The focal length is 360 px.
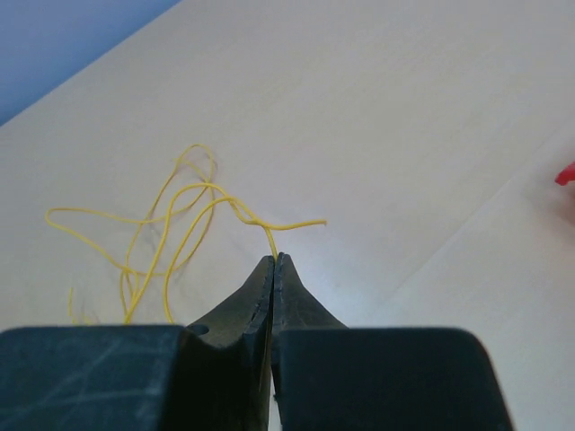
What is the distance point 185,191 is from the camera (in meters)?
0.316

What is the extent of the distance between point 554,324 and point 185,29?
0.503 meters

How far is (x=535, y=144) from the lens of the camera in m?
0.249

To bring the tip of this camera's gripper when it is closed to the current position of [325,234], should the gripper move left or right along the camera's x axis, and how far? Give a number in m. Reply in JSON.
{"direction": "right", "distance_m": 0.031}

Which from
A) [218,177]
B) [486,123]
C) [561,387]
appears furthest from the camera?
[218,177]

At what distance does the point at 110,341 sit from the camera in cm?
3.3

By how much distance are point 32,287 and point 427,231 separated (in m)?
0.328

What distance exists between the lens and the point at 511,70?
28.9cm

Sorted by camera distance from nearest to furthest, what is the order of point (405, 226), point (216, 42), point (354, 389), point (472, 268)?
1. point (354, 389)
2. point (472, 268)
3. point (405, 226)
4. point (216, 42)

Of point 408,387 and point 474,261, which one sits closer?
point 408,387

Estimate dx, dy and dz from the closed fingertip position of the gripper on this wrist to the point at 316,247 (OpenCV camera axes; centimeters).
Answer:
(2.5, 0.2, 10.5)

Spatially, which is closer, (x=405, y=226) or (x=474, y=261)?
(x=474, y=261)

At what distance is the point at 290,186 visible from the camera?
28.8cm

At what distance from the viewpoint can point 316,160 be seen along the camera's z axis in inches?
11.59

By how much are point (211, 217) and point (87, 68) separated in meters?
0.357

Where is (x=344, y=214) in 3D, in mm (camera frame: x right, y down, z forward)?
(41, -3, 261)

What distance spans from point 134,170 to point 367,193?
23.0cm

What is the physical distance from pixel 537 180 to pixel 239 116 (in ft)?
0.835

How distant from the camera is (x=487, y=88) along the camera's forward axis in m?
0.286

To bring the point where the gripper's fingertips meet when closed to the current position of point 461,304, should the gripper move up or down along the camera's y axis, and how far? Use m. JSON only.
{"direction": "down", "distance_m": 0.032}

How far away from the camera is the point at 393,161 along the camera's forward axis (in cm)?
27.4

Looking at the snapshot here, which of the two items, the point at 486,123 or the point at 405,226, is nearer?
the point at 405,226

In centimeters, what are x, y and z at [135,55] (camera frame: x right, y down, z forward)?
(-20.6, -21.8, 47.0)

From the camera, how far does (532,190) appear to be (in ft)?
0.764

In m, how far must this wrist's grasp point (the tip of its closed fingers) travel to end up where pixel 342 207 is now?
0.127

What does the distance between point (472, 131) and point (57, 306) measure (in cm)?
35.9

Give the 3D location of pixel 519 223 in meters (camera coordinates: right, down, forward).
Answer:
(0.147, 0.003, 0.224)
